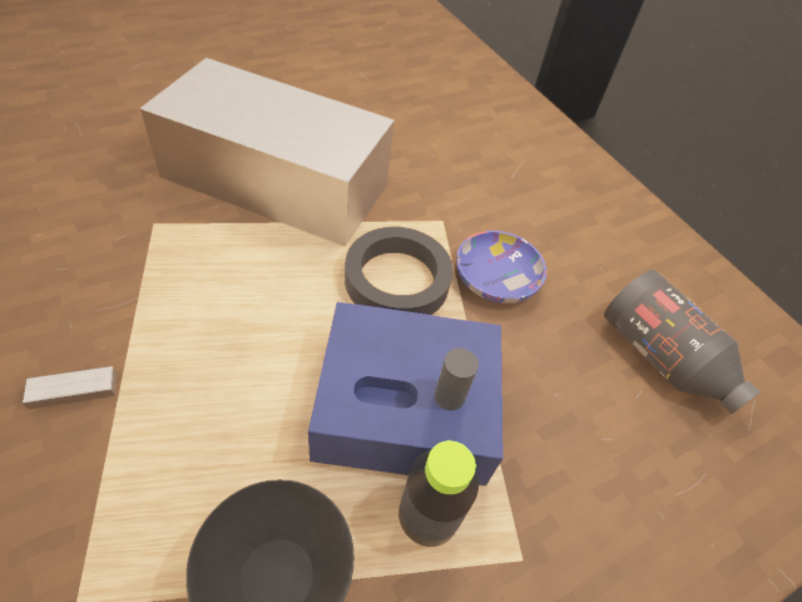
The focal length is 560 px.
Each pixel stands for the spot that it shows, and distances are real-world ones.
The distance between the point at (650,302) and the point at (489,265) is 16 cm.
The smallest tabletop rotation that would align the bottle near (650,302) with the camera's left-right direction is 57°.
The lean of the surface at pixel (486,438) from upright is 90°.
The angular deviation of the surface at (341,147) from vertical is 90°.
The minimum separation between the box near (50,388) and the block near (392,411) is 17 cm.
